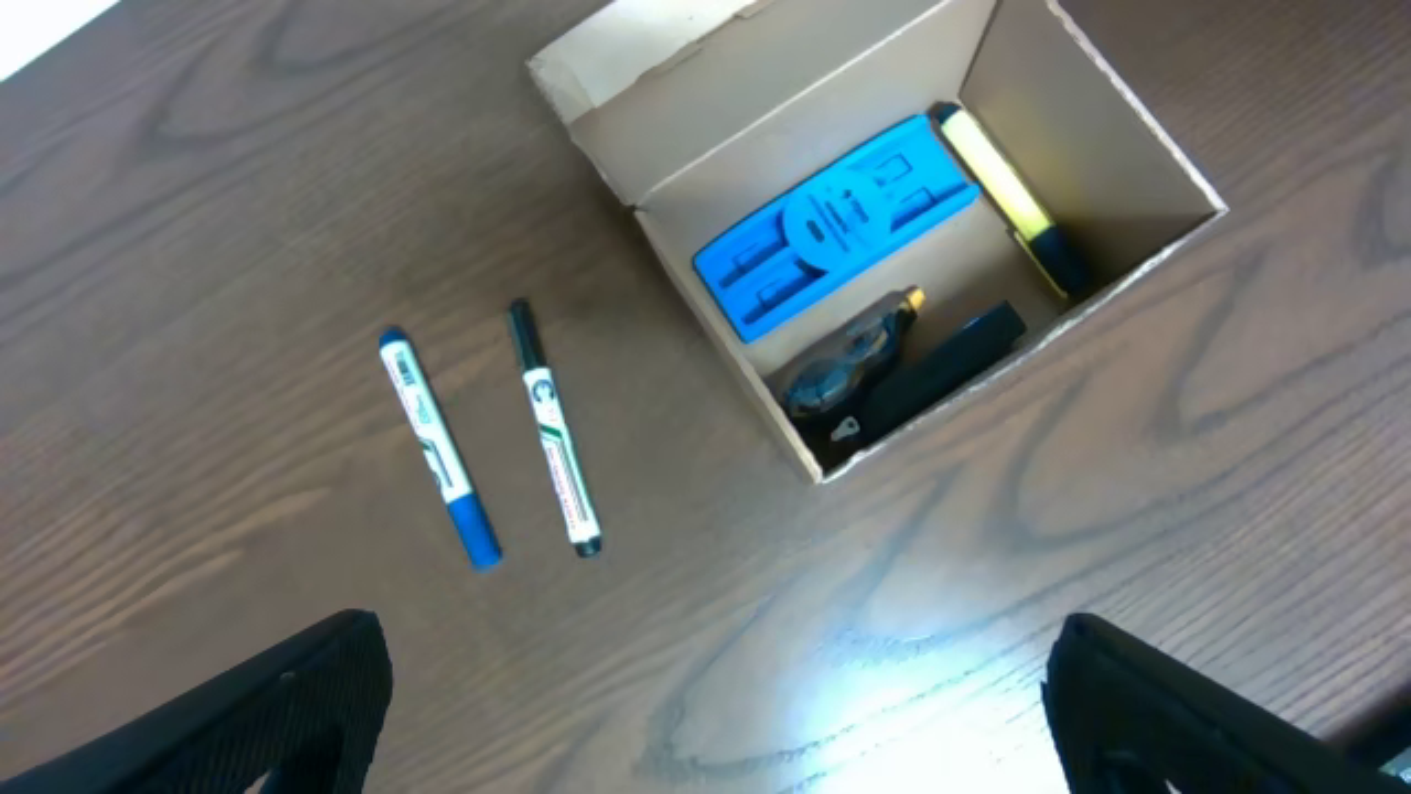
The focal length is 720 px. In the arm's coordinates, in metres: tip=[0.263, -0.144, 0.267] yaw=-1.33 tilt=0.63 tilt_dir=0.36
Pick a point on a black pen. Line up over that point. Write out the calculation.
Black pen: at (554, 424)
Where the gripper would land: (754, 553)
Error right in the image ≈ -0.103 m
Error up in the image ≈ 0.064 m
Image right, in the arm's axes = (cos(yaw), sin(yaw)) = (cos(-1.33), sin(-1.33)) = (0.238, -0.971)
Image up, in the arm's axes = (-sin(yaw), cos(yaw)) = (0.971, 0.238)
Move = error right × image right + error up × image up = -0.103 × (0.238, -0.971) + 0.064 × (0.971, 0.238) = (0.038, 0.115) m
Target = tip + move = (0.263, -0.144) + (0.038, 0.115) = (0.301, -0.029) m
Length of the move = √(0.038² + 0.115²) = 0.121 m
Lined up already (within 0.02 m)? 0.121 ≥ 0.02, so no
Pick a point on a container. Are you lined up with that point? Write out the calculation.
Container: at (728, 89)
Where the gripper would land: (754, 553)
Error right in the image ≈ -0.009 m
Error up in the image ≈ 0.211 m
Image right, in the arm's axes = (cos(yaw), sin(yaw)) = (cos(-1.33), sin(-1.33)) = (0.238, -0.971)
Image up, in the arm's axes = (-sin(yaw), cos(yaw)) = (0.971, 0.238)
Move = error right × image right + error up × image up = -0.009 × (0.238, -0.971) + 0.211 × (0.971, 0.238) = (0.203, 0.059) m
Target = tip + move = (0.263, -0.144) + (0.203, 0.059) = (0.466, -0.085) m
Length of the move = √(0.203² + 0.059²) = 0.211 m
Lined up (within 0.02 m)? 0.211 ≥ 0.02, so no
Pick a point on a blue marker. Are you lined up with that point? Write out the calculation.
Blue marker: at (437, 446)
Where the gripper would land: (754, 553)
Error right in the image ≈ -0.165 m
Error up in the image ≈ 0.053 m
Image right, in the arm's axes = (cos(yaw), sin(yaw)) = (cos(-1.33), sin(-1.33)) = (0.238, -0.971)
Image up, in the arm's axes = (-sin(yaw), cos(yaw)) = (0.971, 0.238)
Move = error right × image right + error up × image up = -0.165 × (0.238, -0.971) + 0.053 × (0.971, 0.238) = (0.012, 0.173) m
Target = tip + move = (0.263, -0.144) + (0.012, 0.173) = (0.275, 0.029) m
Length of the move = √(0.012² + 0.173²) = 0.173 m
Lined up (within 0.02 m)? 0.173 ≥ 0.02, so no
